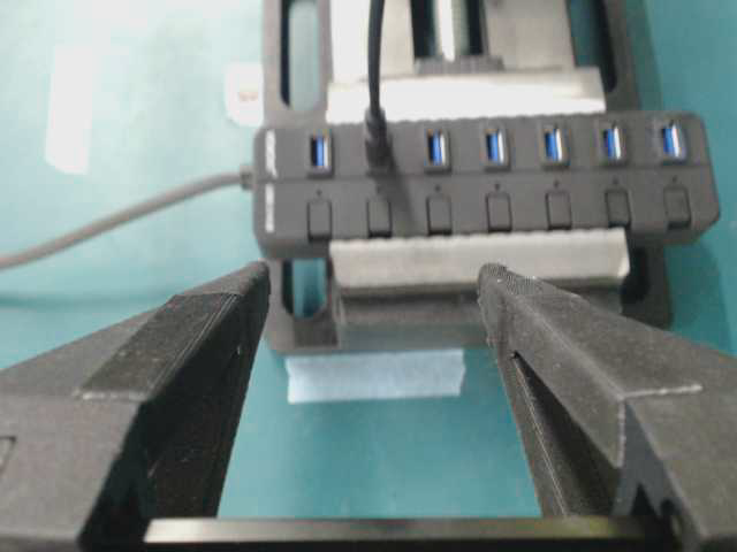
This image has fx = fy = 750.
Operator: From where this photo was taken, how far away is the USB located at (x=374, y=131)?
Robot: 24.3 centimeters
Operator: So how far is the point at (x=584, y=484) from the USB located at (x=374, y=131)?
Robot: 15.2 centimeters
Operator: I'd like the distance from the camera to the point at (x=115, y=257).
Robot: 31.6 centimeters
